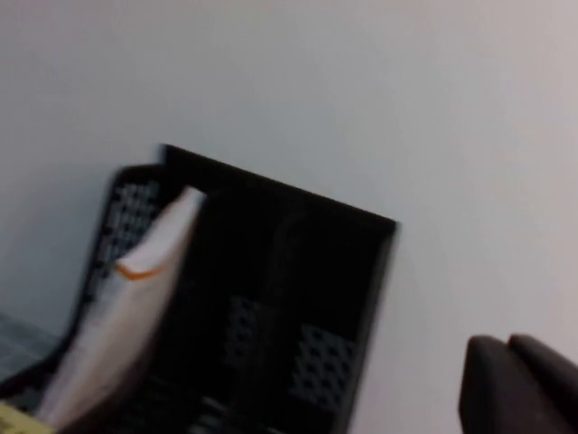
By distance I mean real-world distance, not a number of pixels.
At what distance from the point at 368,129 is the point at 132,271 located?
244mm

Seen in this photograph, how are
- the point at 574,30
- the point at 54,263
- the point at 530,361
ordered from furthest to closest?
the point at 54,263 → the point at 574,30 → the point at 530,361

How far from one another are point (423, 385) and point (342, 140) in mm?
238

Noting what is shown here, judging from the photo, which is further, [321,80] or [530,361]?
[321,80]

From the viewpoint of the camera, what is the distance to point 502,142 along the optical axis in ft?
1.540

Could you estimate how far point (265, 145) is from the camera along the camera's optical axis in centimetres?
53.2

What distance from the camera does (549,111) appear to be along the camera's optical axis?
0.458 m

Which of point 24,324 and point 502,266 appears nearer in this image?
point 502,266

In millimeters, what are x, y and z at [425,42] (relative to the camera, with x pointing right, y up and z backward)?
(126, 159, -482)

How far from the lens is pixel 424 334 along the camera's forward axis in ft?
1.635

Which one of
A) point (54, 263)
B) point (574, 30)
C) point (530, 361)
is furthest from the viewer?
point (54, 263)

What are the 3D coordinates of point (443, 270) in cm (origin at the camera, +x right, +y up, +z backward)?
(14.5, -4.3, -48.9)

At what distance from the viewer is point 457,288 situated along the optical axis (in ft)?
1.596

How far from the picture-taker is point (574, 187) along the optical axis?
17.91 inches

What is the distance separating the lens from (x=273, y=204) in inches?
20.84

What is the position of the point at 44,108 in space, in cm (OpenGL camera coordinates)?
(-26.1, 12.7, -60.5)

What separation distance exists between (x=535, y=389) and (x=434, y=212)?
0.412 m

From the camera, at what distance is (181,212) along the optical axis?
482 millimetres

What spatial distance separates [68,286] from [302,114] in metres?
0.340

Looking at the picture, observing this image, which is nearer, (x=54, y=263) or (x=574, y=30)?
(x=574, y=30)

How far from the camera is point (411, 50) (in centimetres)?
48.6

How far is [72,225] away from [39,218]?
4.5 centimetres

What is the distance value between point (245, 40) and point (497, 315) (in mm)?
343
